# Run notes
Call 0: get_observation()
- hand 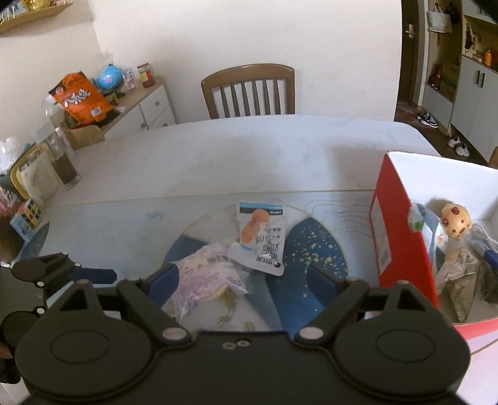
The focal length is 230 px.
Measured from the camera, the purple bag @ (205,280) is 22.1 centimeters away.
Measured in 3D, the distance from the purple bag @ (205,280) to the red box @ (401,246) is 19.2 centimeters.
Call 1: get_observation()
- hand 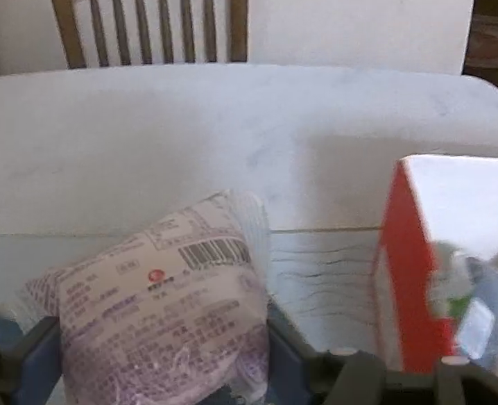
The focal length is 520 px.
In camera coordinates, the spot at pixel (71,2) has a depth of 97.9 centimeters.
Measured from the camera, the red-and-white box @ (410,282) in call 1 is 25.6 centimeters away.
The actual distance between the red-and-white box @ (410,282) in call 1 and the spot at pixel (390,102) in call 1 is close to 32.3 centimeters.
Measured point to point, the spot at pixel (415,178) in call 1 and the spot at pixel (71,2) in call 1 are 92.1 centimeters apart.
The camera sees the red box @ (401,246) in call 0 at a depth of 17.7 centimeters.
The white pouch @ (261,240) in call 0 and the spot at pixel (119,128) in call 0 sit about 73.2 centimeters from each other.
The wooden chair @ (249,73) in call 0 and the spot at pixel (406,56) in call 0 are 229.4 centimeters apart.
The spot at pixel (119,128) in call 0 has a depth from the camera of 71.2 centimeters.
